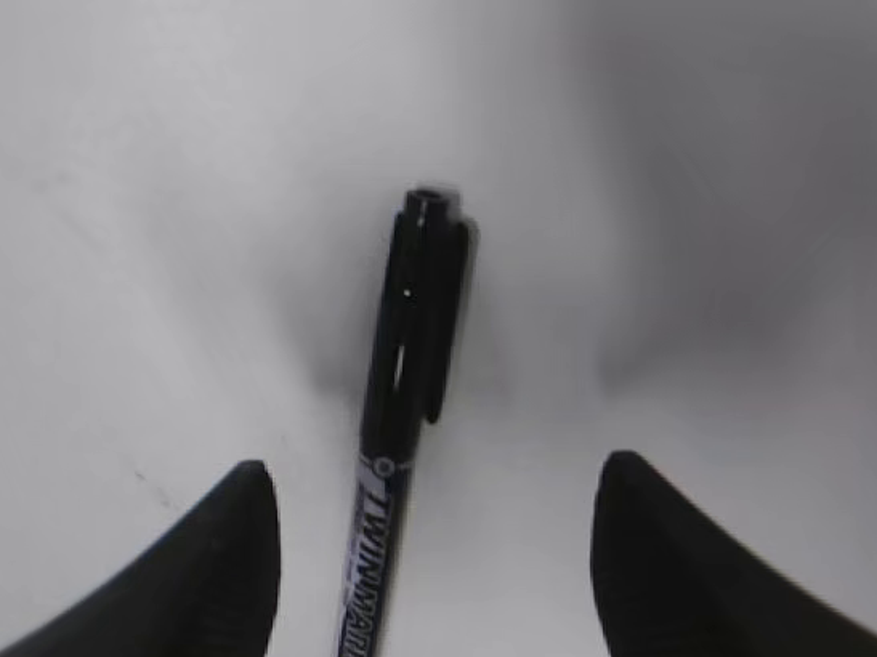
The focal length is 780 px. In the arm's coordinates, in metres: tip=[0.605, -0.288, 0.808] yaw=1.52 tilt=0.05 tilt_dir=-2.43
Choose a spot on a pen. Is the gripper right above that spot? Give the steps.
Pen: pixel (416, 327)
Spot straight below the gripper: (441, 429)
Offset right in the image ≈ -0.004 m
Offset up in the image ≈ 0.025 m
Image right, in the arm's axes = (cos(yaw), sin(yaw)) = (cos(1.52), sin(1.52)) = (0.051, 0.999)
Image up, in the arm's axes = (-sin(yaw), cos(yaw)) = (-0.999, 0.051)
Move = offset right × image right + offset up × image up = -0.004 × (0.051, 0.999) + 0.025 × (-0.999, 0.051) = (-0.025, -0.003) m
Goal = tip + move = (0.605, -0.288) + (-0.025, -0.003) = (0.580, -0.291) m
Length of the move = √((-0.025)² + (-0.003)²) = 0.025 m
Lined up (within 0.02 m)? 0.025 ≥ 0.02, so no
